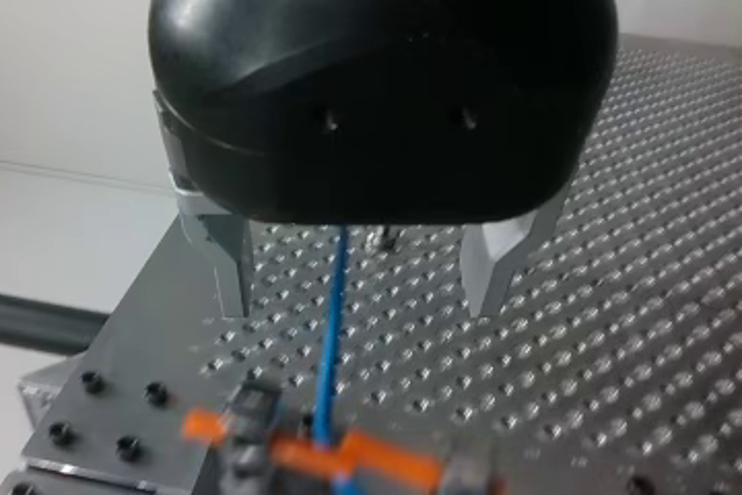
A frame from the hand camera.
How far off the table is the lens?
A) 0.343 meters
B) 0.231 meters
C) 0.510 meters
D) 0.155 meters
B) 0.231 meters
